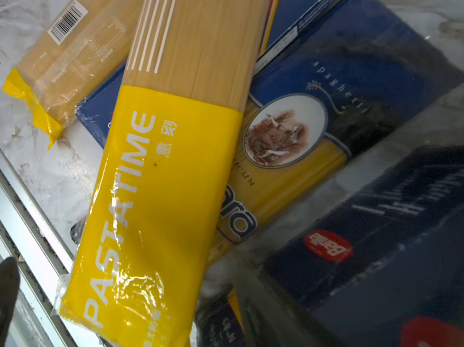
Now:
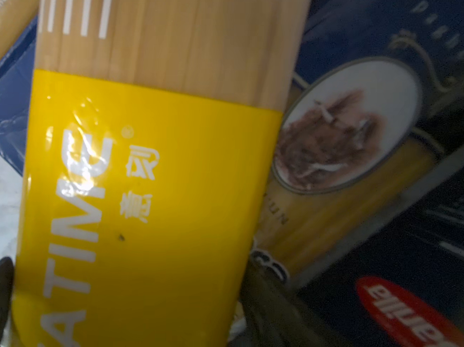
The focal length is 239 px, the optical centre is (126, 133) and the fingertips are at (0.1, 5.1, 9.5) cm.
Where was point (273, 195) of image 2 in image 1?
[245, 167]
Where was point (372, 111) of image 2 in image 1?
[300, 122]
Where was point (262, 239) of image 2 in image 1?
[238, 194]
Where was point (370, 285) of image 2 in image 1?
[311, 234]
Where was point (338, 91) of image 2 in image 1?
[279, 110]
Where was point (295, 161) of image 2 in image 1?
[257, 147]
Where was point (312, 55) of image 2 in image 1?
[264, 91]
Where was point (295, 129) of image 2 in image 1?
[257, 129]
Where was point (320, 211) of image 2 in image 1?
[274, 180]
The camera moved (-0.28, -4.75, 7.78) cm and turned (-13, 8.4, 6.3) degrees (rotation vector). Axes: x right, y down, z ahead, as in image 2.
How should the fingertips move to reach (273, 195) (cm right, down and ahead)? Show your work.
In image 1: (245, 167)
Lens distortion: small
Corrected for the turn = (245, 167) rotated by (13, -8.4, -6.3) degrees = (204, 101)
Disparity in y = 101 − 195 = -94 px
Pixels from centre = 101 − 133 = -32 px
Depth = (focal length × move down − pixels from centre × move ahead) ÷ disparity = (239 × (-4.75) − (-32) × 7.78) ÷ (-94) = (-1135.25 − (-248.96)) ÷ (-94) = -886.29 ÷ (-94) = 9.4 cm
Right of the camera ≈ 5.9 cm
Down from the camera ≈ 2.3 cm
From the fingertips = (right, down, depth) − fingertips = (5.9, 2.3, 9.4) − (0.1, 5.1, 9.5) = (5.8, -2.8, -0.1) cm
Between the fingers? no
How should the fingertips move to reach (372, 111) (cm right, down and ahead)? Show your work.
In image 1: (300, 122)
Lens distortion: small
Corrected for the turn = (300, 122) rotated by (13, -8.4, -6.3) degrees = (252, 53)
Disparity in x = 252 − 372 = -120 px
Pixels from centre = 252 − 126 = 126 px
Depth = (focal length × move right − pixels from centre × move ahead) ÷ disparity = (239 × (-0.28) − 126 × 7.78) ÷ (-120) = (-66.92 − 980.28) ÷ (-120) = -1047.2 ÷ (-120) = 8.7 cm
Right of the camera = (x − centre x) × depth ÷ focal length = (372 − 126) × 8.7 ÷ 239 = 9.0 cm
Down from the camera = (y − centre y) × depth ÷ focal length = (111 − 133) × 8.7 ÷ 239 = -0.8 cm
From the fingertips = (right, down, depth) − fingertips = (9.0, -0.8, 8.7) − (0.1, 5.1, 9.5) = (8.9, -5.9, -0.8) cm
Between the fingers? no
